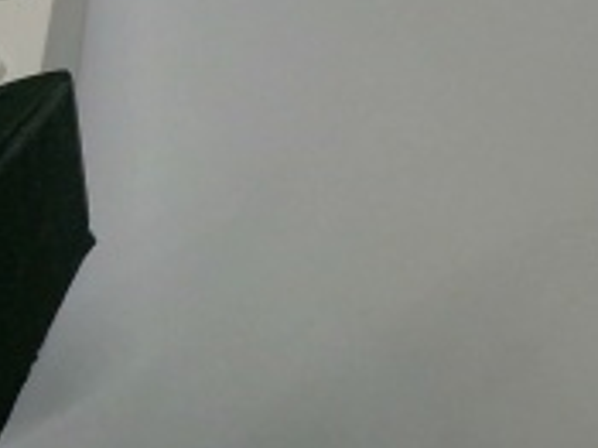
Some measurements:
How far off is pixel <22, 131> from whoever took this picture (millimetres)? 87 millimetres
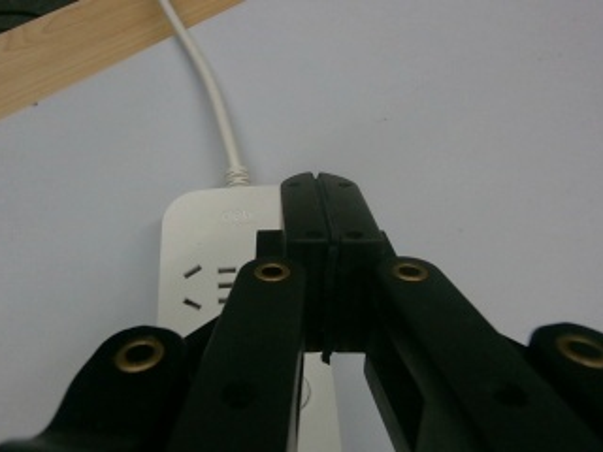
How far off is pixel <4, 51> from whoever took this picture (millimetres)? 287 millimetres
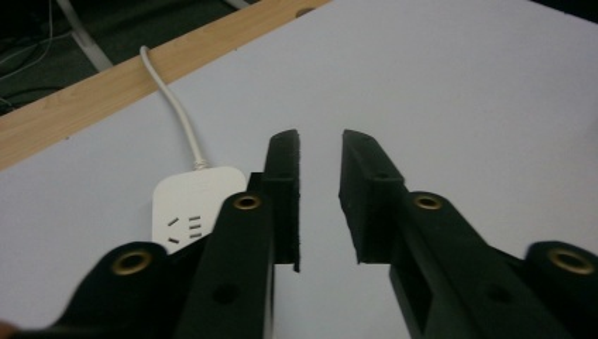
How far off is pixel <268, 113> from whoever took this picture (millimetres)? 320 millimetres
